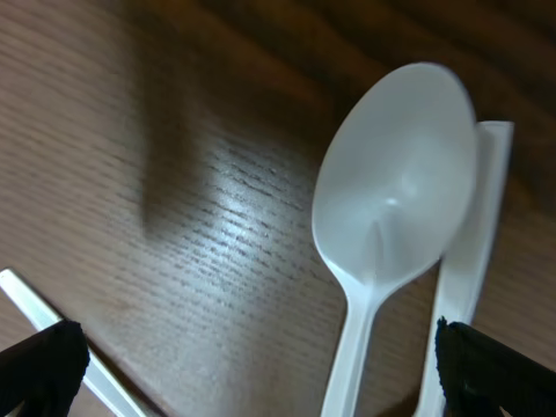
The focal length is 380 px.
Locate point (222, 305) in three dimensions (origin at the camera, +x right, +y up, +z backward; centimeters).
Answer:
(-1.9, -3.3, -12.9)

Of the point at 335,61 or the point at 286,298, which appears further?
the point at 286,298

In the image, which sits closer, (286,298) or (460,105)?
(460,105)

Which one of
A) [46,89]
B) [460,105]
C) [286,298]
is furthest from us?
[286,298]

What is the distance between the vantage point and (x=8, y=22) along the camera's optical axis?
9.6 cm

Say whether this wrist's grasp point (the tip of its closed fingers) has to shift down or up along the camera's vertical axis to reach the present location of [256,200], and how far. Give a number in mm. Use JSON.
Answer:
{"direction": "up", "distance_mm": 36}

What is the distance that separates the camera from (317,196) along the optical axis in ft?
0.324

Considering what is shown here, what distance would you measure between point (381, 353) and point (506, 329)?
0.131 ft

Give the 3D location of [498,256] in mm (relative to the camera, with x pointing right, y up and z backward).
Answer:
(64, -14, -113)

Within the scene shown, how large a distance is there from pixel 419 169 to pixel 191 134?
0.061 m

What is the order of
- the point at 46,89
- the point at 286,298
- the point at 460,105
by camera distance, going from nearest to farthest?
the point at 460,105
the point at 46,89
the point at 286,298

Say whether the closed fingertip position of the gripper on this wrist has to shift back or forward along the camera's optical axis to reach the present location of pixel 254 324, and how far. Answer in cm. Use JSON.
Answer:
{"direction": "forward", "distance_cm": 3.6}

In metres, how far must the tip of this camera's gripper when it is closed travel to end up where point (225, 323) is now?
0.040

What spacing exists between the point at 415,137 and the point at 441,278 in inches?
1.98

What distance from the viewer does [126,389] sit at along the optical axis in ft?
0.493

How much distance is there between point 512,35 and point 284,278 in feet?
0.289

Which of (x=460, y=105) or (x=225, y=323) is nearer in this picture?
(x=460, y=105)

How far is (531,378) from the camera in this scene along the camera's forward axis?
66mm

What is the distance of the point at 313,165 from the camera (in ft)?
0.347

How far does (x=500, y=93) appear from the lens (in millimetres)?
95

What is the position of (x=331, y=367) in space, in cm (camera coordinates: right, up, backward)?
(1.9, -5.7, -13.6)

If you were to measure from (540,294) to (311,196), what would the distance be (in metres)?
0.076

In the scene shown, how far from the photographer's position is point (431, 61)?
3.66 inches

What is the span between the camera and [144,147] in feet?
0.352

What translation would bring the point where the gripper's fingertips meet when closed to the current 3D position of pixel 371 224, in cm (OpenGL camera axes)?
(3.1, 3.0, -0.7)

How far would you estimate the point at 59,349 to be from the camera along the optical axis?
0.082 m
